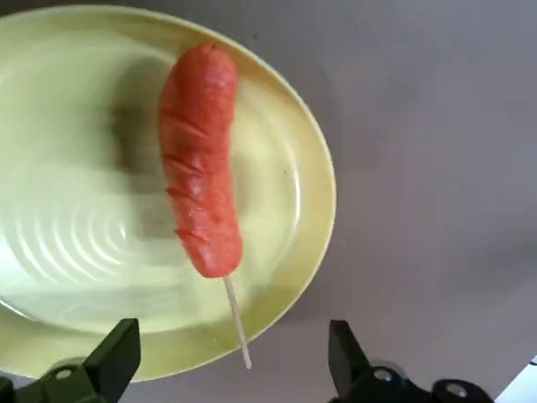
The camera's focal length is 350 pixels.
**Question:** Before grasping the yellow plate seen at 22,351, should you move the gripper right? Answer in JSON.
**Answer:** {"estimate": false}

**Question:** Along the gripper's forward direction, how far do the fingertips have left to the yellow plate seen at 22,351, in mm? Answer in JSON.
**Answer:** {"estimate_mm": 10}

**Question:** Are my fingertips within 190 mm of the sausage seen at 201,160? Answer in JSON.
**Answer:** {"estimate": true}

